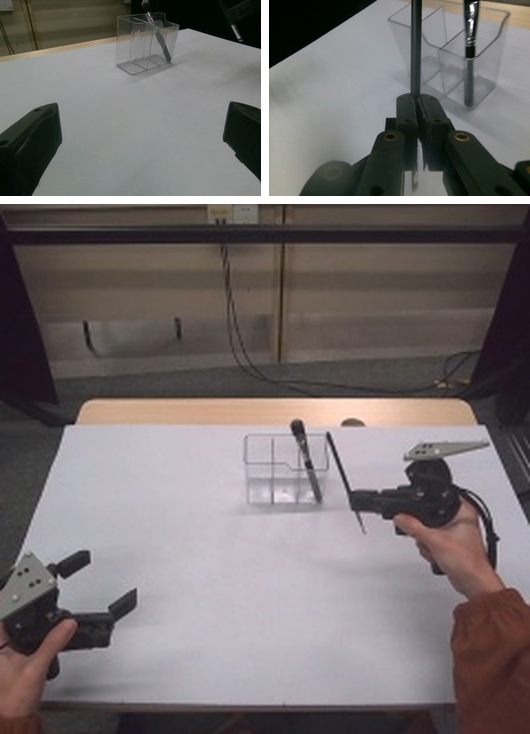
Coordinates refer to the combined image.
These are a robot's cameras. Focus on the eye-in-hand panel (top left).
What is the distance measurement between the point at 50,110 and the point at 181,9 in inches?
51.56

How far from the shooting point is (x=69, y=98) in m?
0.276

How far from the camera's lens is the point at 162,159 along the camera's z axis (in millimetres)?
198

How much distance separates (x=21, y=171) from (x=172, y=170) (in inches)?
6.35

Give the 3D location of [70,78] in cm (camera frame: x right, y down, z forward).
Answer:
(-11.3, -3.8, 32.8)

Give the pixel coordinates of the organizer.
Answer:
(135, 45)

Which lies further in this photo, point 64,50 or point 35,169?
point 64,50

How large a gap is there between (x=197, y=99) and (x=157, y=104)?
0.077 m

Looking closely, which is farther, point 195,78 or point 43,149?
point 195,78

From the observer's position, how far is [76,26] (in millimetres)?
1490

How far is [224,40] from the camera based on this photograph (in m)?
0.611

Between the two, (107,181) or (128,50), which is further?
(128,50)

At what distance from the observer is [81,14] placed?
1467mm

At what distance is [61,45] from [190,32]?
1.175m

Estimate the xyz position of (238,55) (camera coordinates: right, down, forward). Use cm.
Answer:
(29.9, -11.6, 49.6)

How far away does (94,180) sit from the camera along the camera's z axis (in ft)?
0.561

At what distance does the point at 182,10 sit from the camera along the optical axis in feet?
3.849

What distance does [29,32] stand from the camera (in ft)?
4.206
